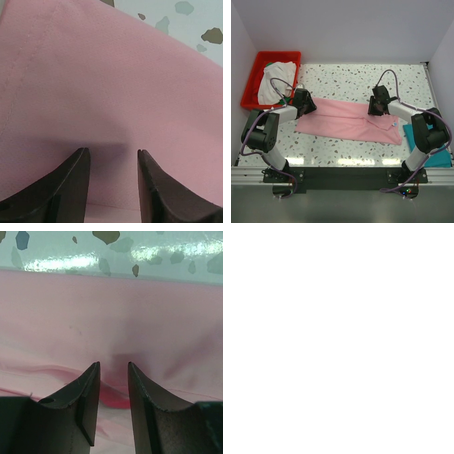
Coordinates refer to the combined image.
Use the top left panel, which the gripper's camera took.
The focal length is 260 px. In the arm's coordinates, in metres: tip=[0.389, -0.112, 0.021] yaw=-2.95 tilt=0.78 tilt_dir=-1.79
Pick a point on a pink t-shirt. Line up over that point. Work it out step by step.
Pink t-shirt: pixel (129, 83)
Spot straight below the gripper: (107, 149)
Error right in the picture ≈ 0.014 m
Error up in the picture ≈ 0.040 m
Picture right, in the arm's axes = (cos(yaw), sin(yaw)) = (cos(-2.95), sin(-2.95)) = (-0.982, -0.190)
Picture up, in the arm's axes = (-sin(yaw), cos(yaw)) = (0.190, -0.982)
Move = error right × picture right + error up × picture up = 0.014 × (-0.982, -0.190) + 0.040 × (0.190, -0.982) = (-0.006, -0.042) m
Target = tip + move = (0.389, -0.112) + (-0.006, -0.042) = (0.383, -0.154) m
Distance to move = √((-0.006)² + (-0.042)²) = 0.042 m
Lined up before moving (within 0.02 m)? 0.042 ≥ 0.02, so no
